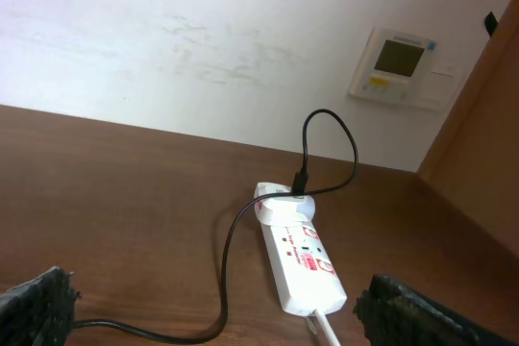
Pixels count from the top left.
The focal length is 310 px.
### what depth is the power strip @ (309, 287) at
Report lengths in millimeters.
303 millimeters

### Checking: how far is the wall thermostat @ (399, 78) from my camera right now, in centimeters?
61.0 centimeters

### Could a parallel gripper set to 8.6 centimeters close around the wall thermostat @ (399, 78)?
nope

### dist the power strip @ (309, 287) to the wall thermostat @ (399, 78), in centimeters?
50.3 centimeters

